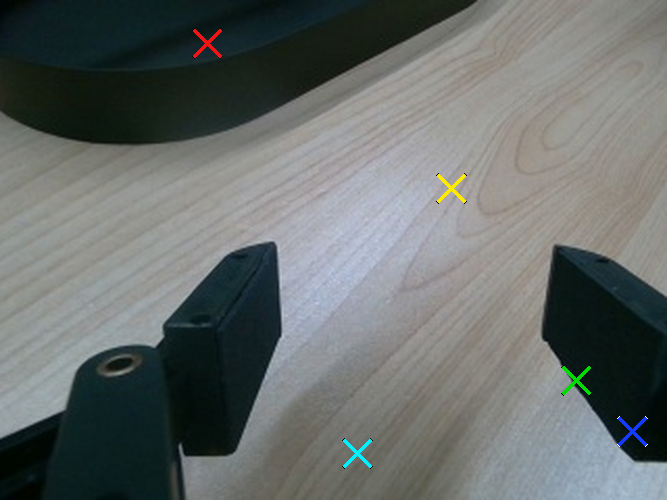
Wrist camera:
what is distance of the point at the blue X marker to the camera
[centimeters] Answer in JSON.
{"estimate_cm": 6.7}
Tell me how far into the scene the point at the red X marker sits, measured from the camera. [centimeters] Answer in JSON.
{"estimate_cm": 21.3}
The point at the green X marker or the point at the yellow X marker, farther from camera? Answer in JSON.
{"estimate": "point at the yellow X marker"}
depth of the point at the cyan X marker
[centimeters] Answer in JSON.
{"estimate_cm": 11.2}
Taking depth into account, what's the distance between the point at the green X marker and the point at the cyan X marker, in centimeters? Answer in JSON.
{"estimate_cm": 5.6}
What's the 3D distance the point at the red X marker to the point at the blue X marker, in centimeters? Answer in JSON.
{"estimate_cm": 21.8}
